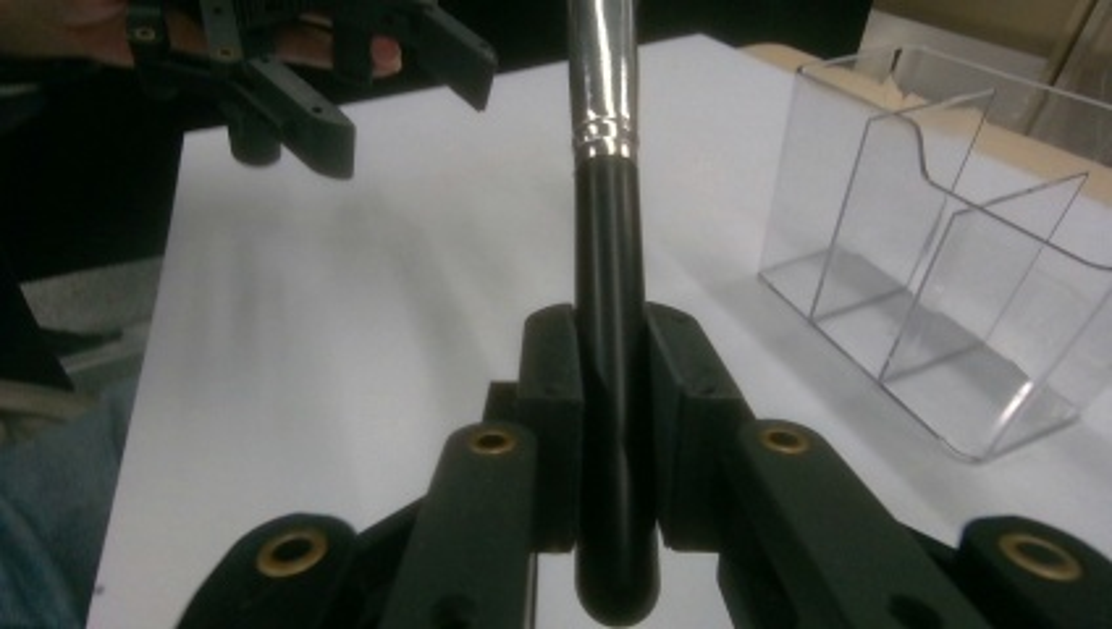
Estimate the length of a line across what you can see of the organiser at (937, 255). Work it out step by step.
Physical size: about 15.0 cm
Edge pixels: (936, 53), (936, 433)
Size in pixels = 433 - 53 = 380 px
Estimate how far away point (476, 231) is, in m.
0.337
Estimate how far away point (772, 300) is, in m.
0.275
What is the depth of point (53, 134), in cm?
105.9
